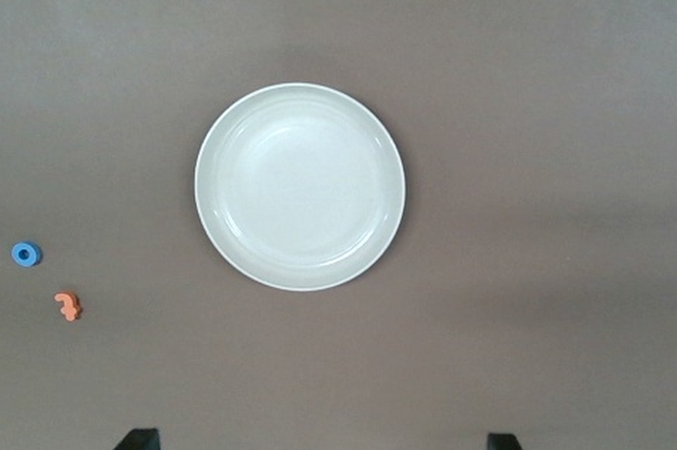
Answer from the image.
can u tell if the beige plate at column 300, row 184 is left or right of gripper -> Left, I think.
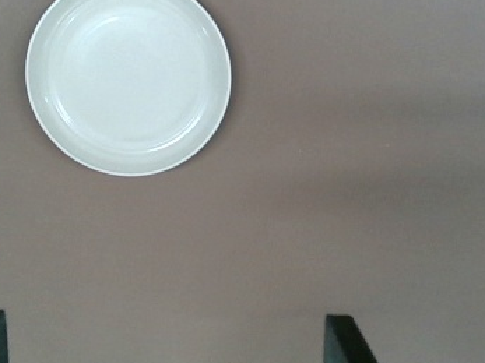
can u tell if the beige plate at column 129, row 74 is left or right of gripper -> Left, I think.
